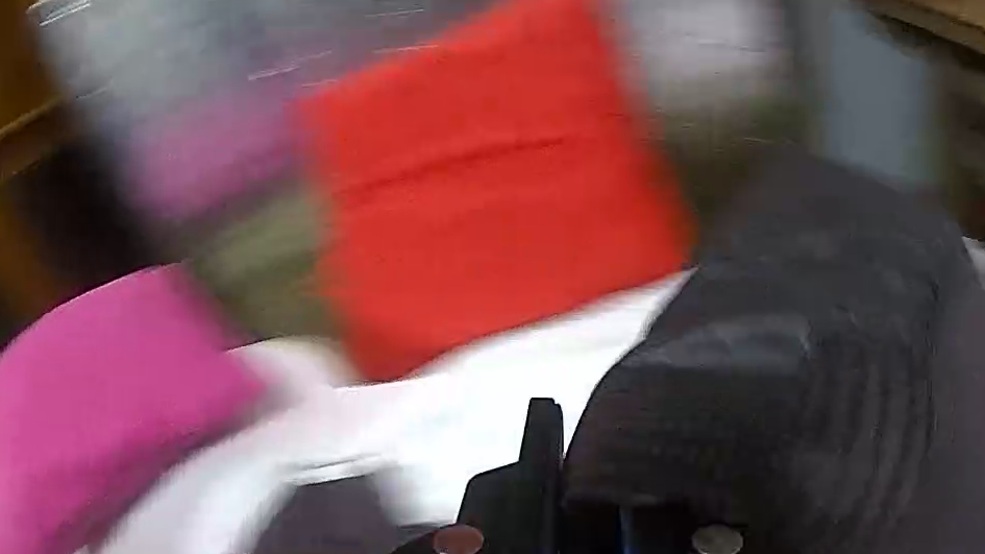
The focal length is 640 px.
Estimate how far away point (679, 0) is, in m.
0.723
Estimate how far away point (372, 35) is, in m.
0.744
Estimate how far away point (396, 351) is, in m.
0.660
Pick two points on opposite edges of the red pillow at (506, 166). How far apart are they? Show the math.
Actual span: about 38.2 cm
Edges: (330, 233), (636, 117)
Apparent span = sqrt((636 - 330)^2 + (233 - 117)^2) = 327 px
